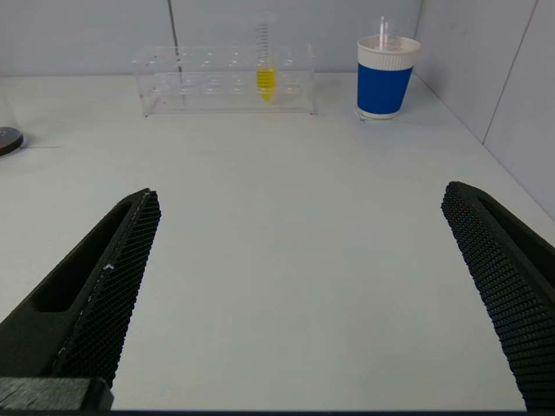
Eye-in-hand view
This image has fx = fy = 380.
I need to know if the point at 80,137 is closer than 10 inches to the camera.
Answer:
No
Which is closer: the point at 389,297, the point at 323,371?
Answer:
The point at 323,371
How far back from the lens is the point at 27,291? (Unit: inches)
Answer:
10.7 inches
The point at 448,143 is how far from the camera? (Unit: inches)
Answer:
17.9 inches
please estimate depth for the point at 61,275
(Unit: inches)
Answer:
3.4 inches
Along the viewing direction, how far away is the point at 339,338? (Unit: inches)
Answer:
9.5 inches
